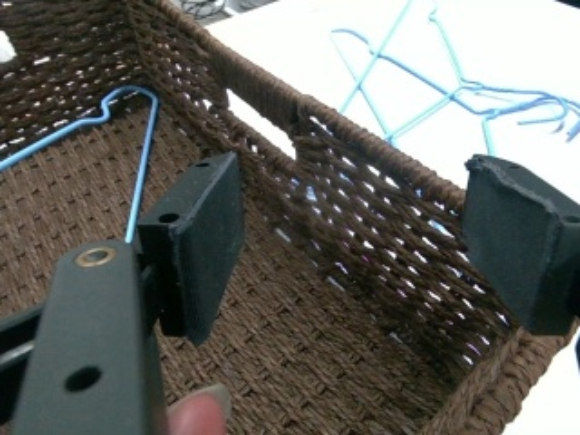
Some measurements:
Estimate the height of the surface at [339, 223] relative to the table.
5.7 centimeters
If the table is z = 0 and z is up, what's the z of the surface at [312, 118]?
10.6 centimeters
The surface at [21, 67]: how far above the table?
6.7 centimeters
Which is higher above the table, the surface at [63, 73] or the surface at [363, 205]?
The surface at [363, 205]
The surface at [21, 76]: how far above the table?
6.0 centimeters
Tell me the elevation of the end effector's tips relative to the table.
14.8 centimeters
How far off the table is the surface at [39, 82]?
5.1 centimeters
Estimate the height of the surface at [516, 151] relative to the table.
0.0 centimeters
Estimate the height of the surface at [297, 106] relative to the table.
10.9 centimeters
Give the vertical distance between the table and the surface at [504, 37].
0.0 centimeters
